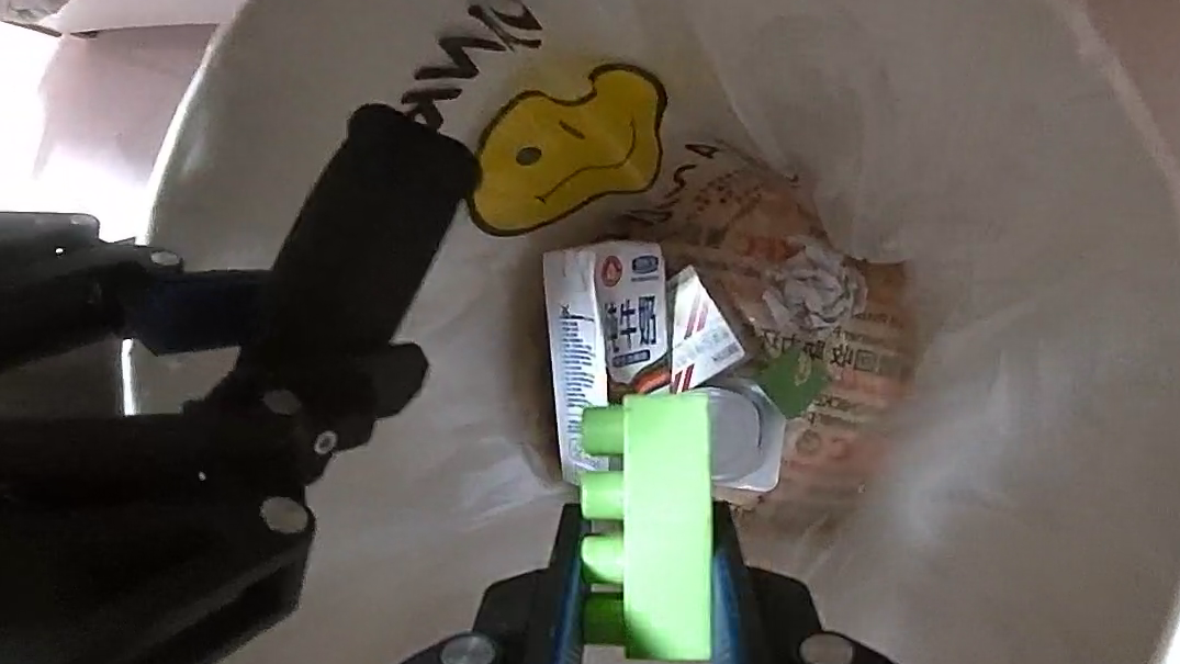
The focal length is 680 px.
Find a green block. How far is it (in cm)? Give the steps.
Position in the image: (659, 490)
Edge pixels: (647, 395), (647, 657)
Apparent span = 657 − 395 = 262 px
Physical span ≈ 4.2 cm
Distance = focal length × physical span / apparent span = 680 × 4.2 / 262 = 10.9 cm
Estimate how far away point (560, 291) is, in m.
0.325
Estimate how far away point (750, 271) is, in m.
0.354
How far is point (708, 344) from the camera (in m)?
0.341
